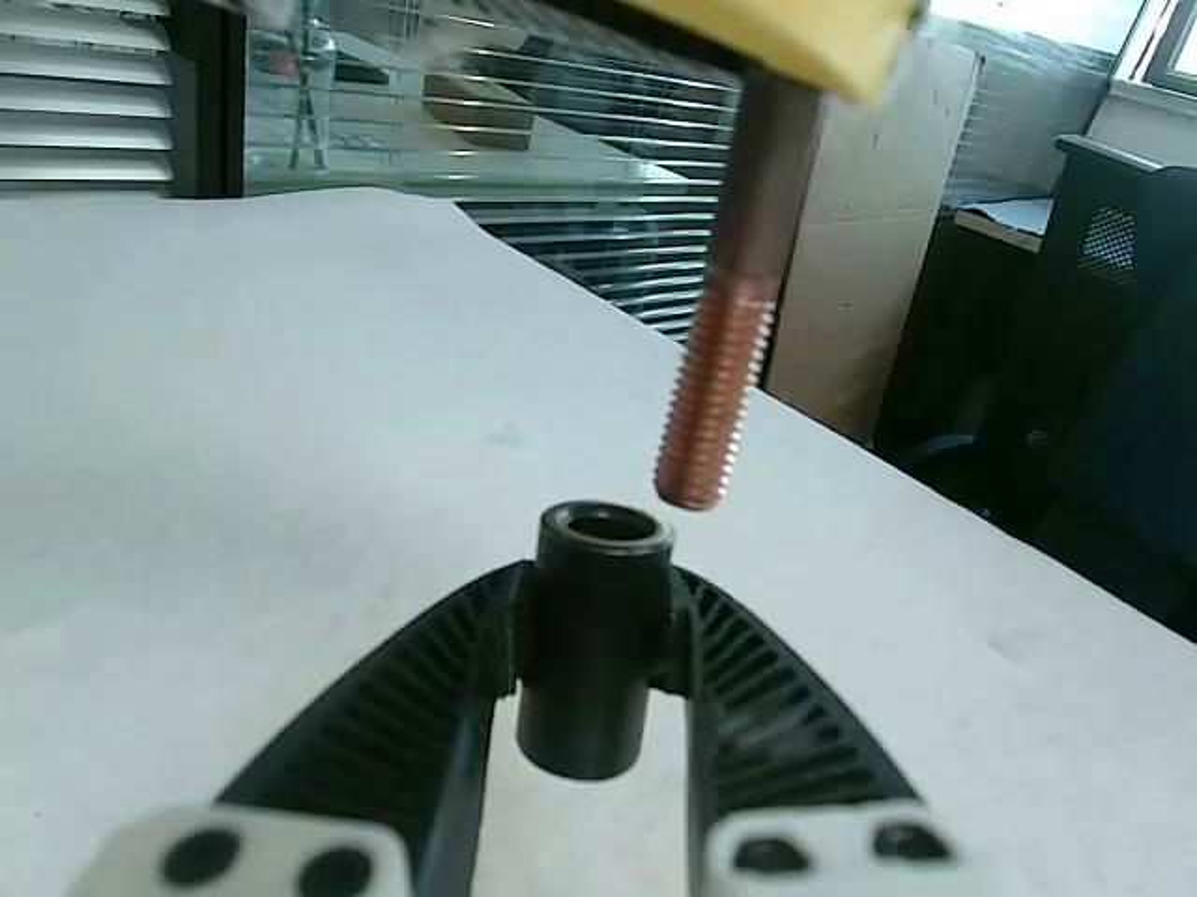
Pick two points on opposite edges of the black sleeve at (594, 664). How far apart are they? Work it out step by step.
Actual size ≈ 4.2 cm
Edges: (594, 501), (594, 780)
Size in pixels = 780 − 501 = 279 px
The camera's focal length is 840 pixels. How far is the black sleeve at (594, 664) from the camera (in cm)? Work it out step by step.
Distance from the camera = focal length × actual size / size in pixels = 840 × 4.2 / 279 = 12.6 cm
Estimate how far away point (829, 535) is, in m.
0.417
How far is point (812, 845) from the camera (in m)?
0.075
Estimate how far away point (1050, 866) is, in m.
0.274
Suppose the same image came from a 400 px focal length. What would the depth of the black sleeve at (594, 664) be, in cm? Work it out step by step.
Distance from the camera = focal length × actual size / size in pixels = 400 × 4.2 / 279 = 6.0 cm
